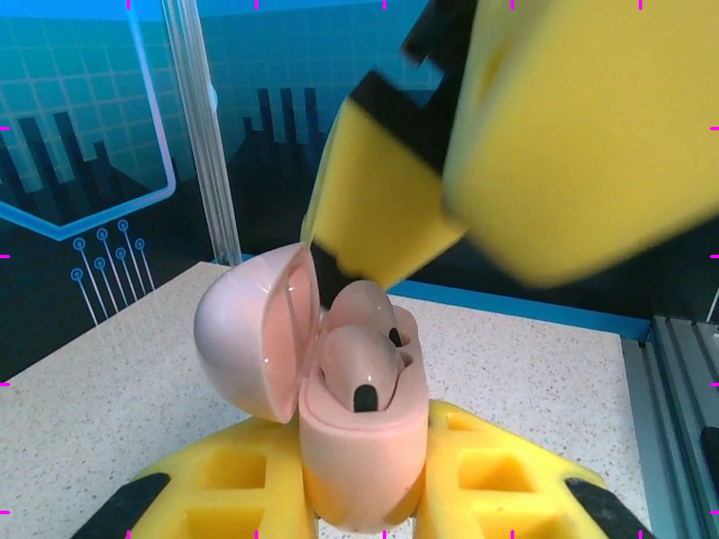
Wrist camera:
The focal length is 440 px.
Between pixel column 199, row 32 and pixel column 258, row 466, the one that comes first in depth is pixel column 258, row 466.
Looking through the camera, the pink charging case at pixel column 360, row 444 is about 0.058 m away.
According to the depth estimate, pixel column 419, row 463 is 0.062 m from the camera.
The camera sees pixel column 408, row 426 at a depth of 0.059 m.
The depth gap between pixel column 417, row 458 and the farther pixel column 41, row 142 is 0.484 m.
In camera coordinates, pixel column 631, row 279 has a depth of 0.594 m.
